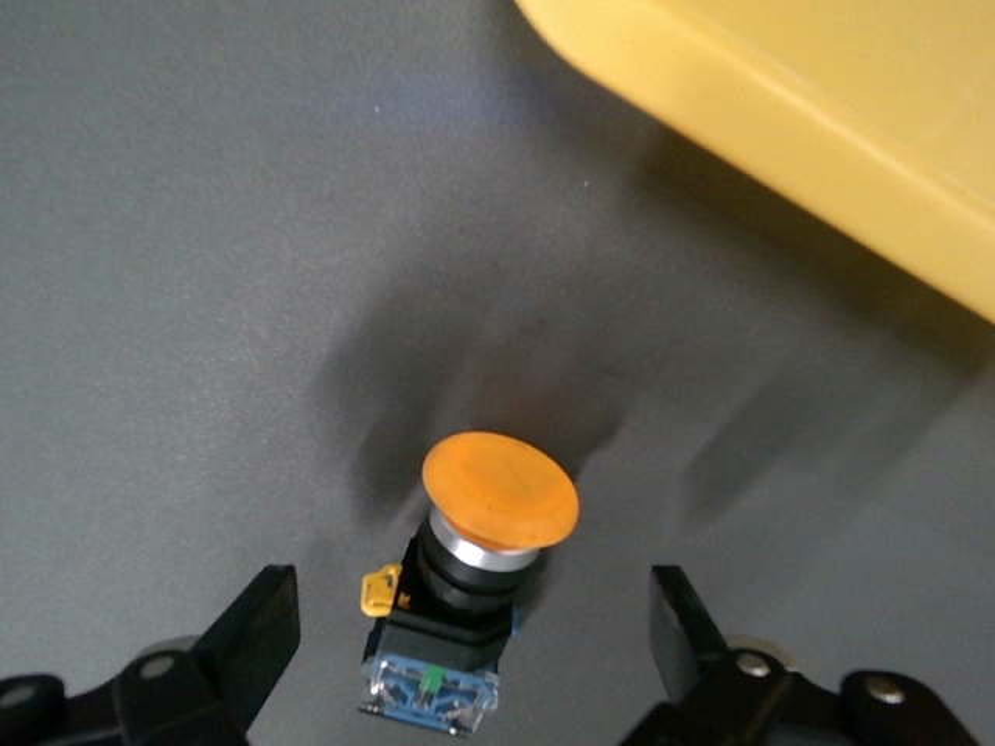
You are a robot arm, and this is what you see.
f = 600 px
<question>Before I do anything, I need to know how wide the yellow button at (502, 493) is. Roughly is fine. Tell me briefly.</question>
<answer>I'd estimate 0.04 m.</answer>
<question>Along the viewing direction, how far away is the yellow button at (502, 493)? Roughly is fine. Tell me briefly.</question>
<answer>About 0.14 m.</answer>
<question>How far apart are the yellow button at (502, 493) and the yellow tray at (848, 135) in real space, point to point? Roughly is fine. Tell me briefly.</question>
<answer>Around 0.10 m, point to point.</answer>
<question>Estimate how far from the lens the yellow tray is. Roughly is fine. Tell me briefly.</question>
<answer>It's about 0.11 m away.</answer>
